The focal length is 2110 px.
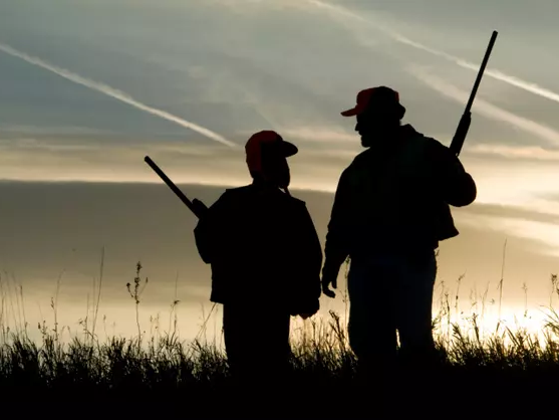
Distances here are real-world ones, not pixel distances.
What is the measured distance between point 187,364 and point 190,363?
0.10 metres

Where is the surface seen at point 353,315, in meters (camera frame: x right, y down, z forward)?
(0.54, 0.76, 15.30)

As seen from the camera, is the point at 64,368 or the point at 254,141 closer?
the point at 254,141

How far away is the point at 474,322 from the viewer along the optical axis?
18.2m

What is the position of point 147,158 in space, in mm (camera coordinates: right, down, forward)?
(-1163, -454, 18564)

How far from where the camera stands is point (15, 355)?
1921cm

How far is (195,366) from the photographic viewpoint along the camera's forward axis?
17766mm

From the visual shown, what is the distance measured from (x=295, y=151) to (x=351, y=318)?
4.38 ft

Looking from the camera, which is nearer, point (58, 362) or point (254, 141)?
point (254, 141)

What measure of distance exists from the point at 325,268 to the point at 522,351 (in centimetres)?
220

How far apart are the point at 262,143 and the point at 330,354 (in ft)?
8.91

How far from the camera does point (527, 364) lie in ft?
54.1

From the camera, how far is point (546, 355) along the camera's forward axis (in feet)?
55.6

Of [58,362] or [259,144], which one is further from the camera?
[58,362]

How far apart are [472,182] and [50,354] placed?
575cm

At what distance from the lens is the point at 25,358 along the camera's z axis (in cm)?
1900

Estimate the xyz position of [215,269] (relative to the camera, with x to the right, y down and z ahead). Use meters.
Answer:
(-0.48, 0.44, 15.64)

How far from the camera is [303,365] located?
56.5 feet

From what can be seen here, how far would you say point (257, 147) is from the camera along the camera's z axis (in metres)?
15.4

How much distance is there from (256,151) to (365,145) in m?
0.80

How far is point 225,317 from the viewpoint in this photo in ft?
51.4
